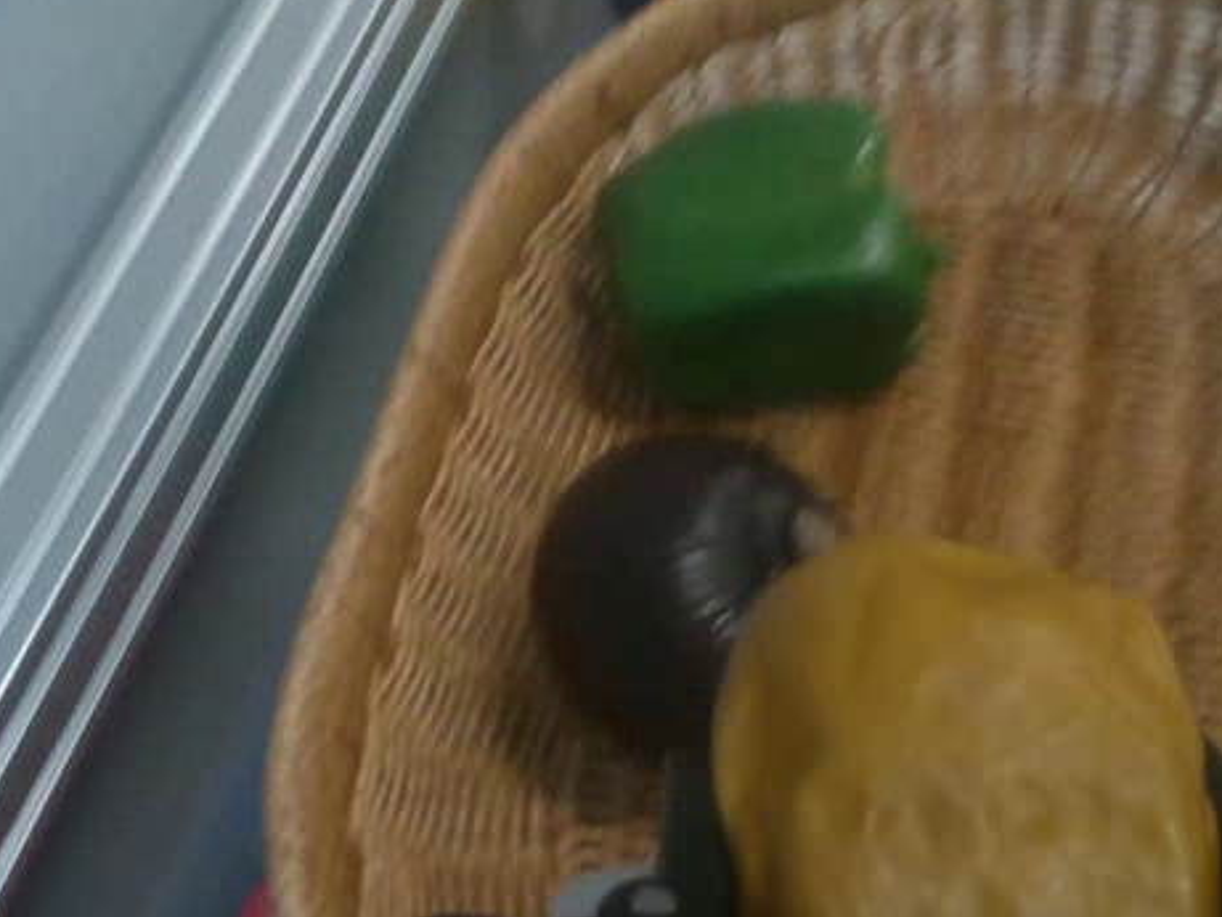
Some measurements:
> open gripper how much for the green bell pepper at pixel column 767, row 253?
Roughly 83 millimetres.
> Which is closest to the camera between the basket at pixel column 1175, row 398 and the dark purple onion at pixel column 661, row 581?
The dark purple onion.
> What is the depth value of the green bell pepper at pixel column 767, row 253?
Roughly 393 millimetres.
